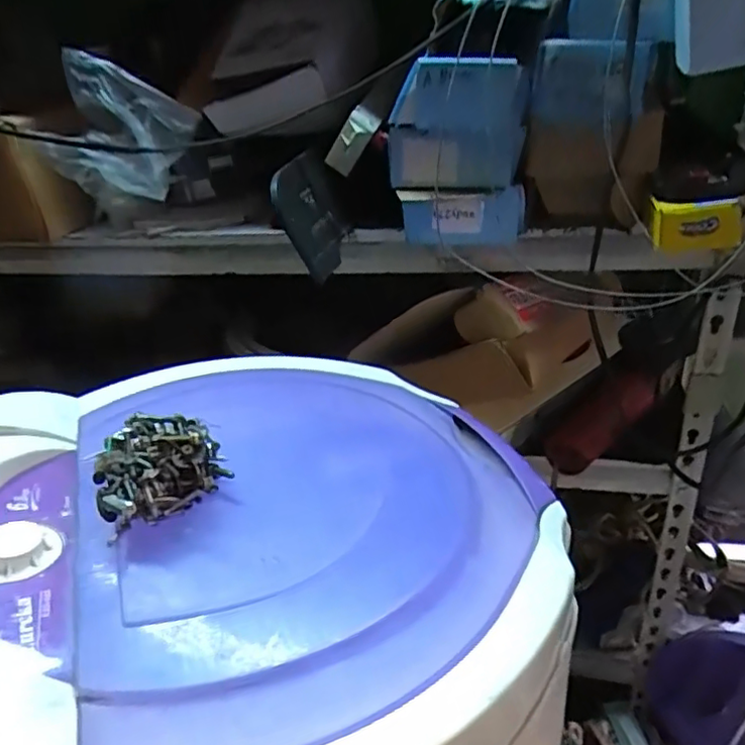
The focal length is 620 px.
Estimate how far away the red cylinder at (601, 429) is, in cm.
76.8
